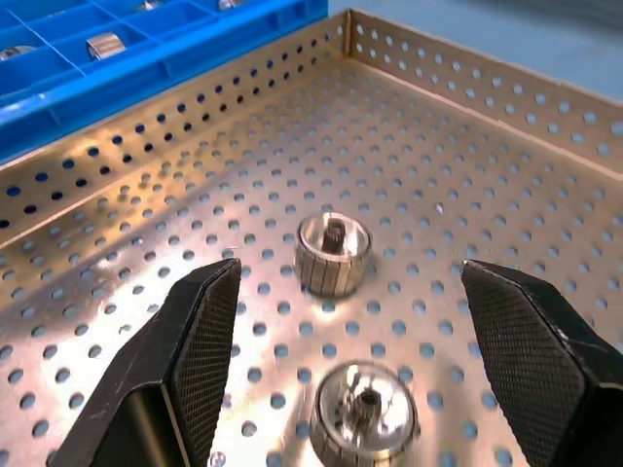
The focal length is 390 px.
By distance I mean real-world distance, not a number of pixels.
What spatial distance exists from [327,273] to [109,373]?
12.1 centimetres

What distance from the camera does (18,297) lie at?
0.19 metres

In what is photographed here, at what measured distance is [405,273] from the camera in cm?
19.6

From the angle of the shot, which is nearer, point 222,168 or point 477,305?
point 477,305

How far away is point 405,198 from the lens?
0.23 metres

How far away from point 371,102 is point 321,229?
155 mm

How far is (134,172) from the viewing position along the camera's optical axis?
0.25m

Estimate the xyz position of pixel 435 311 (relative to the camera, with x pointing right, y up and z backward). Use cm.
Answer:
(6.1, -3.7, -18.1)

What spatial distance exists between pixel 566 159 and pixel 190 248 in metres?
0.24

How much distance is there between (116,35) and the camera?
300 mm

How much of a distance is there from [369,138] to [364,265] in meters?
0.12

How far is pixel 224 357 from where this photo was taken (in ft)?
0.27

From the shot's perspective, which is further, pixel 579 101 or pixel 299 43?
pixel 299 43

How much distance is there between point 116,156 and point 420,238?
19.0cm

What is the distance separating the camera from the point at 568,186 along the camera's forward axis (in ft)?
0.76

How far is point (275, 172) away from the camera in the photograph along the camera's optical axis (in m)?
0.25

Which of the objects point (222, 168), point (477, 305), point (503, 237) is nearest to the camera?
point (477, 305)

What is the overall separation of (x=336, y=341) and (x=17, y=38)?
0.35m

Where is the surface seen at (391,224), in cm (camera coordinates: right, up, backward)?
(4.8, 0.6, -21.8)

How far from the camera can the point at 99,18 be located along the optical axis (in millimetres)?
333

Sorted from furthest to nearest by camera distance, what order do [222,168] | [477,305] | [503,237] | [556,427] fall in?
[222,168] → [503,237] → [477,305] → [556,427]

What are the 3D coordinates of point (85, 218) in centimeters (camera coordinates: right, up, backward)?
(-13.3, 1.0, -22.8)
